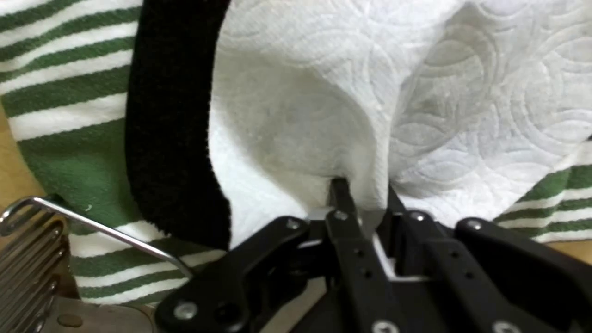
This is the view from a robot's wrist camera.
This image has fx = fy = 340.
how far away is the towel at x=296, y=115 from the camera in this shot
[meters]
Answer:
0.141 meters
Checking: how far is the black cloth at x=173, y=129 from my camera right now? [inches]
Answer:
6.7 inches
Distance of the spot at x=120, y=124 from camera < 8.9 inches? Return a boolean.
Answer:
true
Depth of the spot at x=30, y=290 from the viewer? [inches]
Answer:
7.3 inches
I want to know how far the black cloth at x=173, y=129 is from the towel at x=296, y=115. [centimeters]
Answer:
6.8 centimeters
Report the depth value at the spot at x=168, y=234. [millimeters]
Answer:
187 millimeters
